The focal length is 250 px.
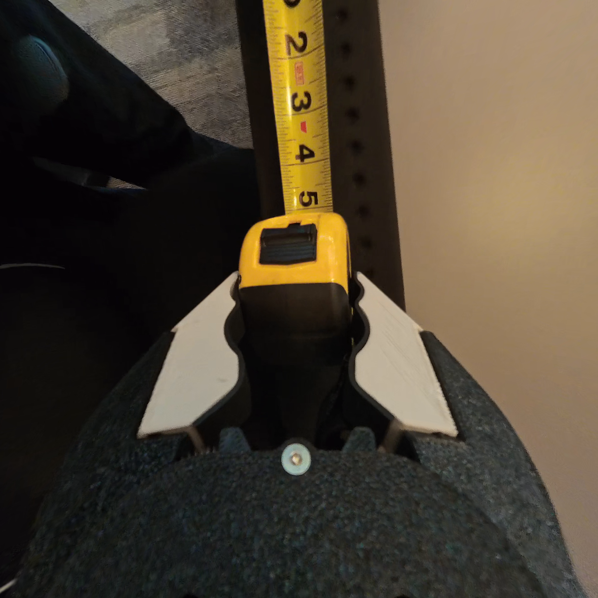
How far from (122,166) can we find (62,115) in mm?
117

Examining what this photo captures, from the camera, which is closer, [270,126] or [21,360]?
[270,126]

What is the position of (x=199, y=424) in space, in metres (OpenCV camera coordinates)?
(-0.025, 0.031, 0.062)

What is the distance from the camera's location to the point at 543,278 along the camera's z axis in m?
0.18

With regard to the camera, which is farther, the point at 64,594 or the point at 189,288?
the point at 189,288

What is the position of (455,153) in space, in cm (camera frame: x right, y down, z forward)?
(11.4, -10.7, 18.4)

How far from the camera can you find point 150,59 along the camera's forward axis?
0.94 meters

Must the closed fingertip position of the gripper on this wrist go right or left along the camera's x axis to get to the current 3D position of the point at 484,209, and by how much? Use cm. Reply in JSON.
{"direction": "right", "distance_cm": 13.7}

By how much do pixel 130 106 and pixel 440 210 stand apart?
498 millimetres

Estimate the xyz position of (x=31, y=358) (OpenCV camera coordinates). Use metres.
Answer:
(-0.338, 0.075, 0.317)

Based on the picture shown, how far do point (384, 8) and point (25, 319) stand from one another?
0.51m

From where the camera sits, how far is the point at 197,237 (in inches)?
15.91

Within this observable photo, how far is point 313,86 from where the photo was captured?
147 millimetres

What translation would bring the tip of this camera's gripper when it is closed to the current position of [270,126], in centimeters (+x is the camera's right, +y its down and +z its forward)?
(-2.1, -11.5, 3.7)

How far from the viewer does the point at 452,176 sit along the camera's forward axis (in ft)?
0.61

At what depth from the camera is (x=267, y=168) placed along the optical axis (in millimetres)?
194

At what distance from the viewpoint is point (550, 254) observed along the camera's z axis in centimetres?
17.8

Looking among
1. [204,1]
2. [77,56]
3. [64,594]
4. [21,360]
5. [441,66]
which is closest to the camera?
[64,594]

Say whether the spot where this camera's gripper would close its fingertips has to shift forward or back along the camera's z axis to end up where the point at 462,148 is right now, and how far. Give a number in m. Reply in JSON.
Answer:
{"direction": "forward", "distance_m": 0.030}

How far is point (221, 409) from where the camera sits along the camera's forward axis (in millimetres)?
67

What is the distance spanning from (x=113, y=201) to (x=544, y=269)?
2.087 ft

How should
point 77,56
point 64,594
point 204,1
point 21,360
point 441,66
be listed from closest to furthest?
1. point 64,594
2. point 441,66
3. point 21,360
4. point 77,56
5. point 204,1

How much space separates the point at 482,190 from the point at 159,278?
1.469ft

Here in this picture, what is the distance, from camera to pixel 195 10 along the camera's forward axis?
0.88 meters

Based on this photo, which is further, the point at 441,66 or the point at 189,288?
the point at 189,288

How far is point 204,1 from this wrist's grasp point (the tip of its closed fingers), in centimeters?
128.7

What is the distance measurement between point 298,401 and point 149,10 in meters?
1.44
